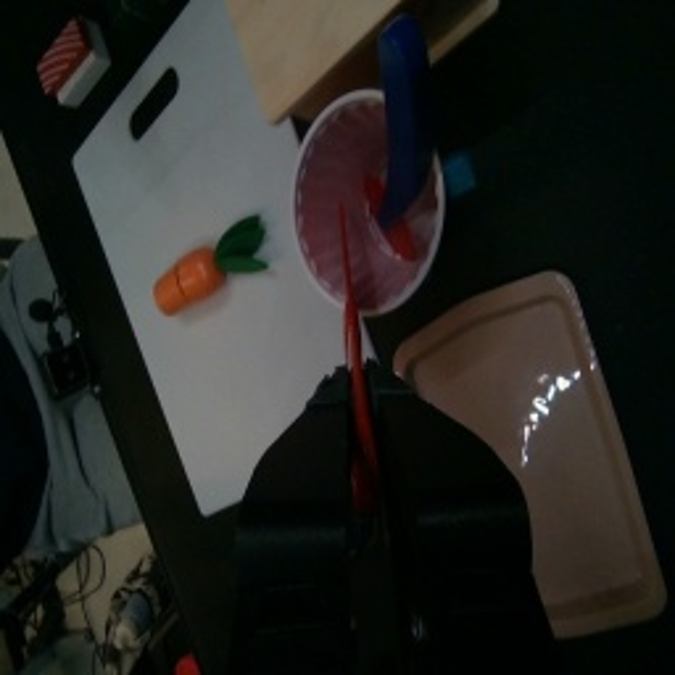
Measure point <156, 359> to point <214, 531>, straight line. (Unit: centimetres) Digits only. Answer: 15.4
Of point <257, 156> and point <214, 531>, which one is farther from the camera? Answer: point <214, 531>
Which is further off, point <549, 367> or point <183, 373>? Answer: point <183, 373>
Is point <69, 235> nearer than 80 cm to the camera or not? Answer: Yes
what's the real distance point <549, 367> to point <257, 156>
(Unit: centimetres) Digits only. Answer: 26.8
What's the z-distance of point <156, 359> from the camera (centimetres)? Digits only. Answer: 45.2
Give me the depth of point <481, 141>. (Unit: centimetres) Digits only. Answer: 29.6
distance point <183, 373> and point <69, 235>
(Unit: centimetres) Digits only. Answer: 19.7
